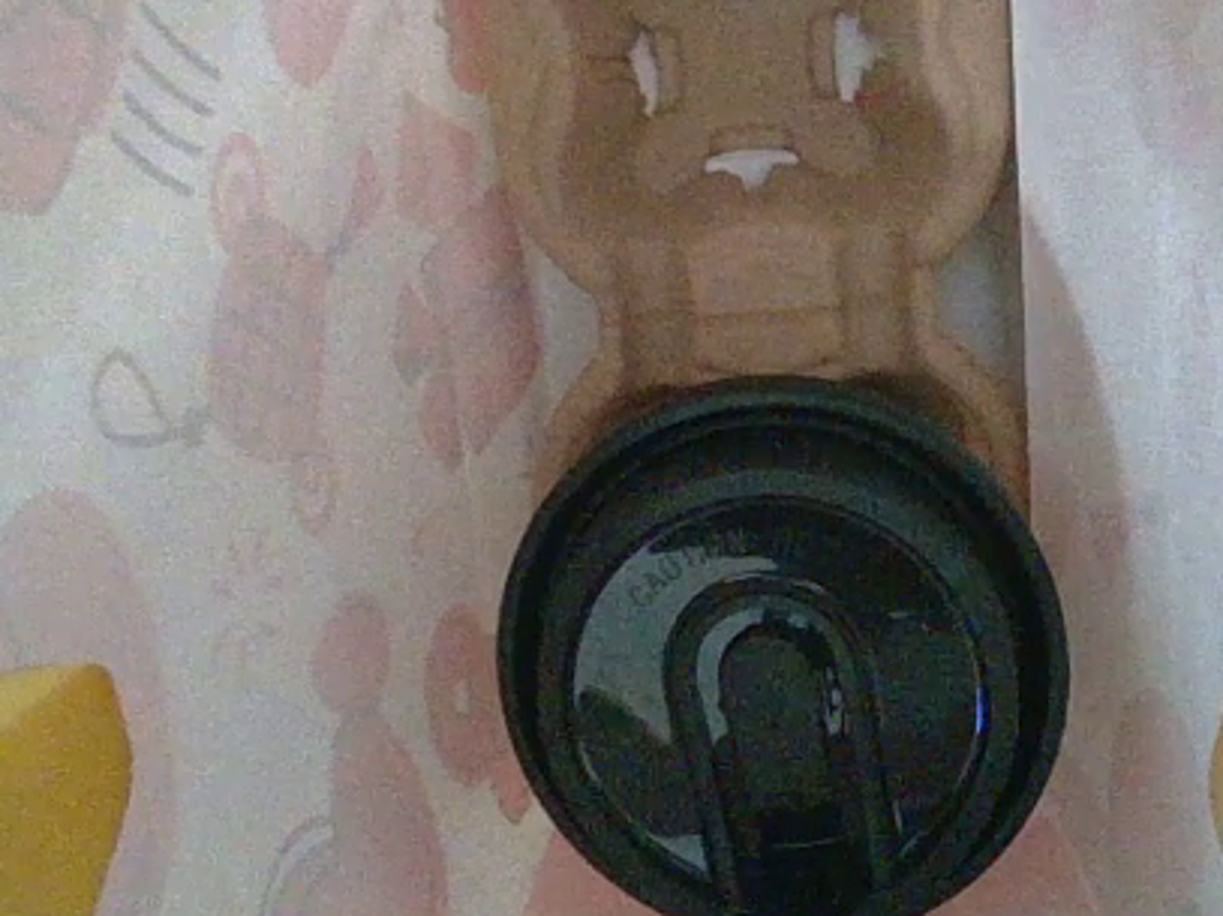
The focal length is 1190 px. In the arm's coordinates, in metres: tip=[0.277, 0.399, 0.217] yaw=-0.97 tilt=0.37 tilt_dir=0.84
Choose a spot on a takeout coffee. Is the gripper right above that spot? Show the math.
Takeout coffee: at (779, 668)
Spot straight below the gripper: (725, 474)
Error right in the picture ≈ 0.008 m
Error up in the picture ≈ -0.027 m
Picture right, in the arm's axes = (cos(yaw), sin(yaw)) = (cos(-0.97), sin(-0.97)) = (0.565, -0.825)
Picture up, in the arm's axes = (-sin(yaw), cos(yaw)) = (0.825, 0.565)
Move = error right · picture right + error up · picture up = 0.008 · (0.565, -0.825) + (-0.027) · (0.825, 0.565) = (-0.018, -0.022) m
New position = tip + move = (0.277, 0.399) + (-0.018, -0.022) = (0.259, 0.377) m
Length of the move = √((-0.018)² + (-0.022)²) = 0.028 m
Lined up (within 0.02 m)? 0.028 ≥ 0.02, so no
